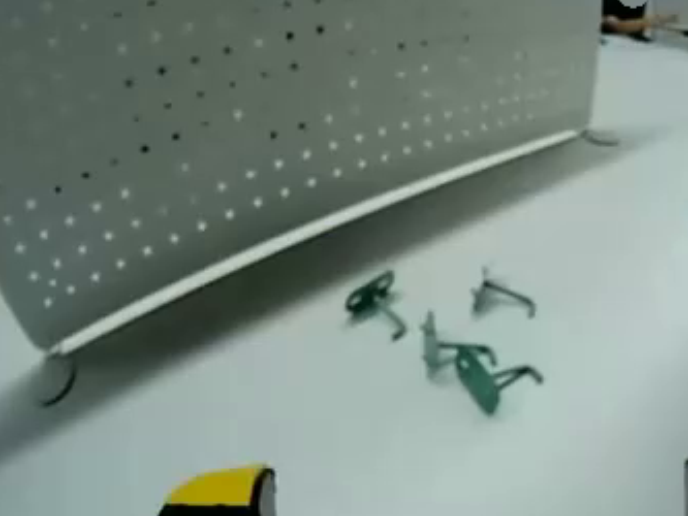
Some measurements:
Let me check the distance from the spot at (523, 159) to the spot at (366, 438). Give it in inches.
15.3

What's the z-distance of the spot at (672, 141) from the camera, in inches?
19.3

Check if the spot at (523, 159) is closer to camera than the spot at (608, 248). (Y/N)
N

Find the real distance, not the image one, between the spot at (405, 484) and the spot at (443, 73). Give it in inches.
14.1

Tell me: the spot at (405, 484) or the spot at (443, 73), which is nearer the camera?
spot at (405, 484)

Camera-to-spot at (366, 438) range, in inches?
8.9

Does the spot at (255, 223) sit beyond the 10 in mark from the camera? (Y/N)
Y

